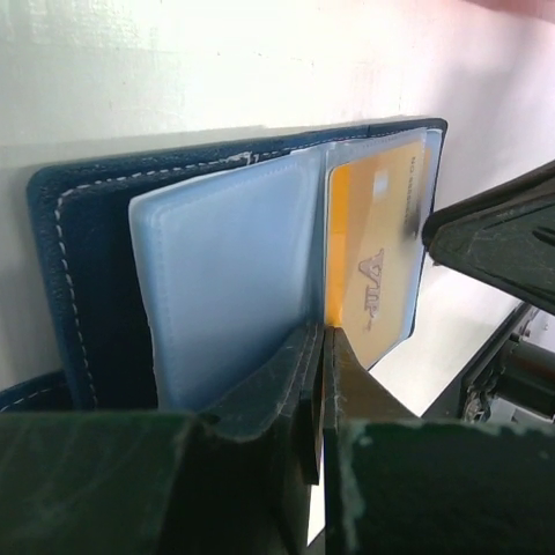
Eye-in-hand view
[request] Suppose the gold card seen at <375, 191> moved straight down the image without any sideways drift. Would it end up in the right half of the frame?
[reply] yes
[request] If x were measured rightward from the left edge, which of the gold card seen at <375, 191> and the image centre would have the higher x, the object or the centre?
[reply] the object
